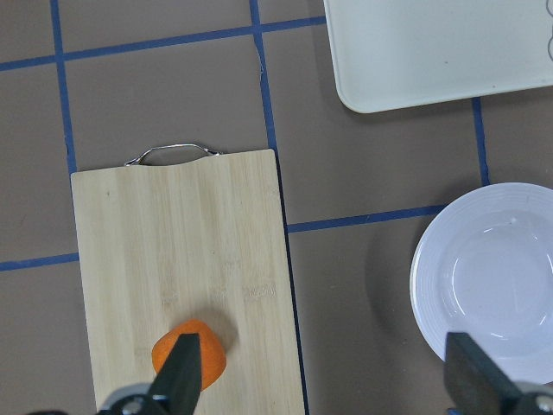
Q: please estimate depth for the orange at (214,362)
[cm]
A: 43.7 cm
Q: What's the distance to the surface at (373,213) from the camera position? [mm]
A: 471 mm
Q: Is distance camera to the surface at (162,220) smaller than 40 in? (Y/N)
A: Y
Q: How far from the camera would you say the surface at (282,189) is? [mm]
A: 474 mm
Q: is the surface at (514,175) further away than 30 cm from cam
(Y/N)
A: Y
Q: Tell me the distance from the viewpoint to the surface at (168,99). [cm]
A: 48.0 cm
